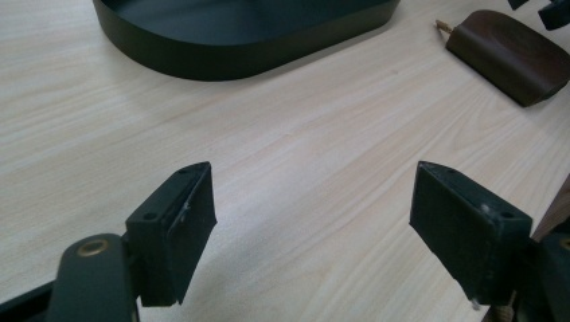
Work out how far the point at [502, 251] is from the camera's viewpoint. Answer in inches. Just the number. 2.6
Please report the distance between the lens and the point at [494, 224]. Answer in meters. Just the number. 0.065
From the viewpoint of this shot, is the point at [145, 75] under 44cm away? yes
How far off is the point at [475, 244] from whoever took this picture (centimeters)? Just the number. 7.0
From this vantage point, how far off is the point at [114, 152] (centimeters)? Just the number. 15.4
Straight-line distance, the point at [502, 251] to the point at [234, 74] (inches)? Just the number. 6.9
